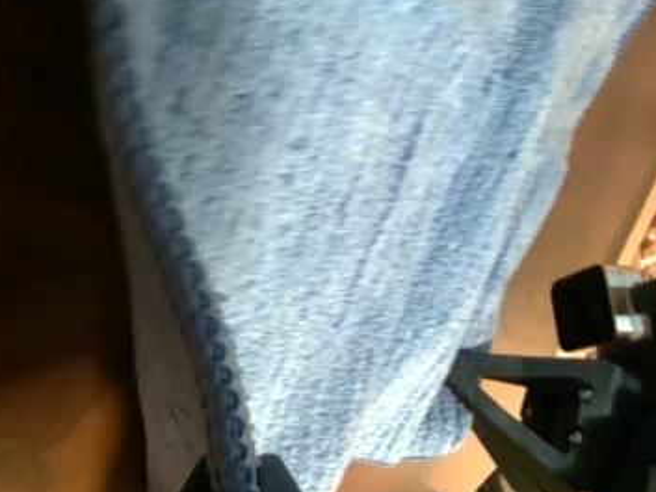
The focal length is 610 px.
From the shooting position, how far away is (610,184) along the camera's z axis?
57.5 centimetres

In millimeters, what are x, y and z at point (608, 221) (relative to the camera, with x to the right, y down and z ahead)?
(285, -24, 677)

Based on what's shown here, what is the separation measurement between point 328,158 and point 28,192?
0.230 ft

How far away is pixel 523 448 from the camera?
10.92 inches

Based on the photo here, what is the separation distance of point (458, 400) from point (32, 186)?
241 mm

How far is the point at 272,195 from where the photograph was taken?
0.12 m

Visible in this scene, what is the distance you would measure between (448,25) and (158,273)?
109 mm

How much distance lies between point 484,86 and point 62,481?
0.16 metres

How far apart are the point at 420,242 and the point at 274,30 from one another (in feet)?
0.36

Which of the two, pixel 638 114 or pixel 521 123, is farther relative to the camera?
pixel 638 114

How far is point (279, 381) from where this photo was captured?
0.16 m

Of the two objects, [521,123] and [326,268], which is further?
[521,123]

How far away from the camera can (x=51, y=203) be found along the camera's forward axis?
81 mm

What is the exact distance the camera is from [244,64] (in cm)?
10.1

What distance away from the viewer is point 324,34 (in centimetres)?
11.6

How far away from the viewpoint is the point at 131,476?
0.399ft

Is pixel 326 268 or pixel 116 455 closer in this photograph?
pixel 116 455

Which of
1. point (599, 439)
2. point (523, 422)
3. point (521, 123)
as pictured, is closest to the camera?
point (521, 123)

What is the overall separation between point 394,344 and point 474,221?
5.4 centimetres

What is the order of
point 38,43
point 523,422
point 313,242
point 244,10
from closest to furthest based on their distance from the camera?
point 38,43
point 244,10
point 313,242
point 523,422

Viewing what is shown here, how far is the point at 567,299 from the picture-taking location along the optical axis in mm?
349

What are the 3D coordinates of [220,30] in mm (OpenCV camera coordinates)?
(-17, -34, 94)

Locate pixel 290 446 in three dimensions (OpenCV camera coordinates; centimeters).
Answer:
(-1.1, 5.9, 17.5)
